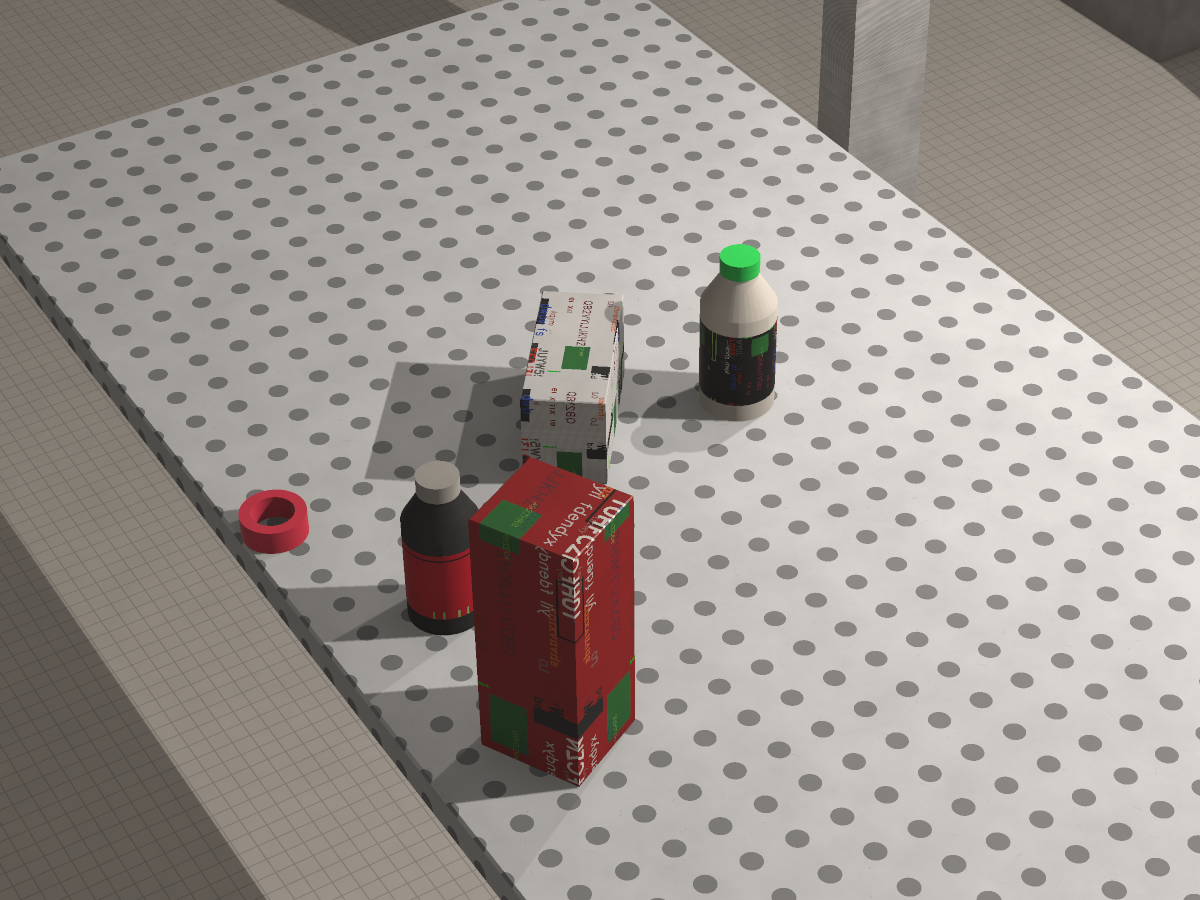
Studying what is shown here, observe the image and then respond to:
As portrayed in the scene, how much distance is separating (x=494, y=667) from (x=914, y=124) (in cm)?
176.9

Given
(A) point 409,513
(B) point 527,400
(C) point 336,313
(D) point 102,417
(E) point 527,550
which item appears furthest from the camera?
(D) point 102,417

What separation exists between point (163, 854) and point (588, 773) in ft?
3.530

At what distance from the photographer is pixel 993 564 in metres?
1.811

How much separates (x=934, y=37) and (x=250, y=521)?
7.488 ft

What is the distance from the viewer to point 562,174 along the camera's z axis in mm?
2210

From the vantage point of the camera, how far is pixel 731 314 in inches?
74.12

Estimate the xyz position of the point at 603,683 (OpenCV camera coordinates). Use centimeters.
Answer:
(0.2, 14.8, 162.7)

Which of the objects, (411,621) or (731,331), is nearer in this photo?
(411,621)

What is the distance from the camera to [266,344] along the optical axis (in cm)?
202.5

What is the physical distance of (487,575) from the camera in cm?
157.7

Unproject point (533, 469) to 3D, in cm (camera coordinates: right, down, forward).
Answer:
(-4.1, 1.2, 159.3)

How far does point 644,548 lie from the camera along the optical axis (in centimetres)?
182.9

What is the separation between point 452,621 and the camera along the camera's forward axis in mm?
1754

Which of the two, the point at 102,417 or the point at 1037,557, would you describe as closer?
the point at 1037,557

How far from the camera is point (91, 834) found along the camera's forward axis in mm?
2638

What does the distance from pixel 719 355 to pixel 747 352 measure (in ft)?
0.070
